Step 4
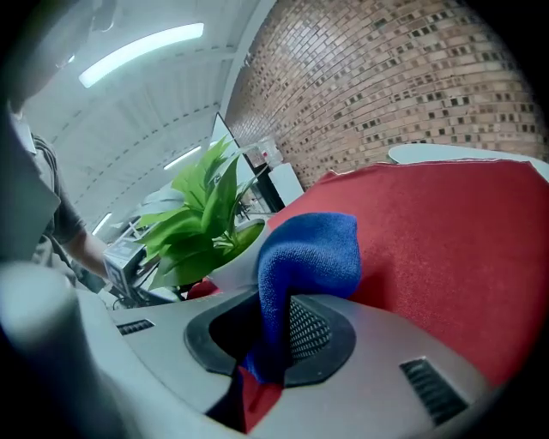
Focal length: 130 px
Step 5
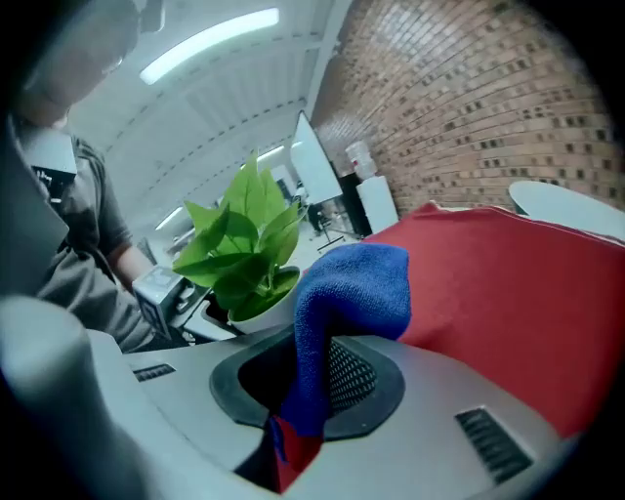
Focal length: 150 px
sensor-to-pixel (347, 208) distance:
2.513 m
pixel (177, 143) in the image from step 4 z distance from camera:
3.361 m
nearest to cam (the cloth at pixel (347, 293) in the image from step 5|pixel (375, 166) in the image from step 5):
the cloth at pixel (347, 293) in the image from step 5
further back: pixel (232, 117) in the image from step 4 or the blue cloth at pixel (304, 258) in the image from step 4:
pixel (232, 117) in the image from step 4
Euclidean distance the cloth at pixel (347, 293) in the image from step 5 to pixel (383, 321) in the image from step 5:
0.033 m
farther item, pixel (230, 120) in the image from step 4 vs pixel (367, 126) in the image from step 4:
pixel (230, 120) in the image from step 4
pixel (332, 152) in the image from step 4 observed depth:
1.403 m
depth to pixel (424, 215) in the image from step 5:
0.336 m
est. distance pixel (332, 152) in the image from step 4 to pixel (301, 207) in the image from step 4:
1.439 m
